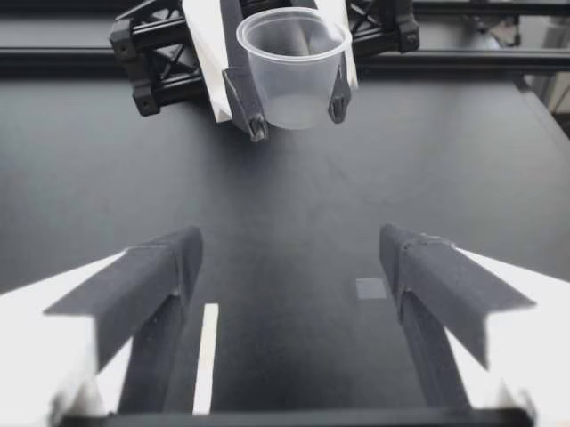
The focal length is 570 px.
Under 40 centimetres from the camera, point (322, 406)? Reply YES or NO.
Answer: YES
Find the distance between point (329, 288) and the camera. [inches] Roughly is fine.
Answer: I'd say 15 inches.
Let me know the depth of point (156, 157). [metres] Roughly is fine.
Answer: Close to 0.49 metres.
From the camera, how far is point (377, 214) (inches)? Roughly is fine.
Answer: The depth is 17 inches.
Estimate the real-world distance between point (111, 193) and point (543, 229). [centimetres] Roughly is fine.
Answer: Best guess: 34 centimetres.
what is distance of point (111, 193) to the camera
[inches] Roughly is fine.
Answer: I'd say 18 inches.
